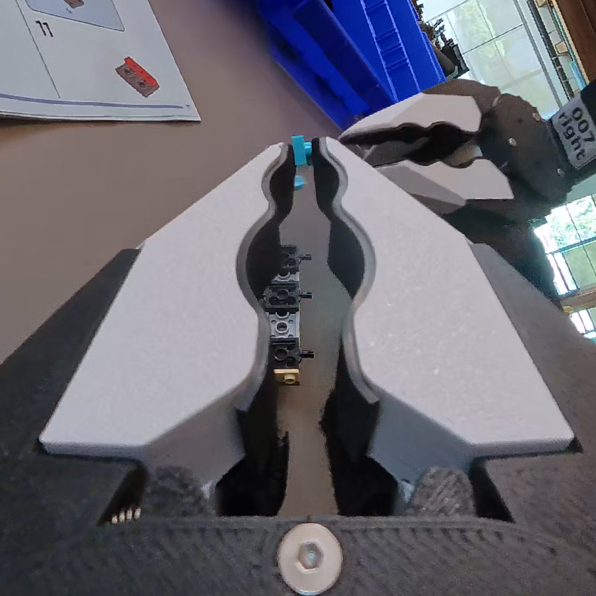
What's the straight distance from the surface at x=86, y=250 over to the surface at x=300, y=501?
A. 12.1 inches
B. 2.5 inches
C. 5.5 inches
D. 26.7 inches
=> C. 5.5 inches
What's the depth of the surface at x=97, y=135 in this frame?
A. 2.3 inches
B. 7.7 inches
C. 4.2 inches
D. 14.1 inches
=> B. 7.7 inches
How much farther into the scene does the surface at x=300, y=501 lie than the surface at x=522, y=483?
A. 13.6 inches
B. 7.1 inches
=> B. 7.1 inches
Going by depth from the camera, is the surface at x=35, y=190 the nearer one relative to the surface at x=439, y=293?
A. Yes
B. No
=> B. No
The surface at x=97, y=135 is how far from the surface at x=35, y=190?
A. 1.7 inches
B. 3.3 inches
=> A. 1.7 inches
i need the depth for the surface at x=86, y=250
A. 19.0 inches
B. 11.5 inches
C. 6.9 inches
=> C. 6.9 inches
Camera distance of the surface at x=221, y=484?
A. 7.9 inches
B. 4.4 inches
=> A. 7.9 inches
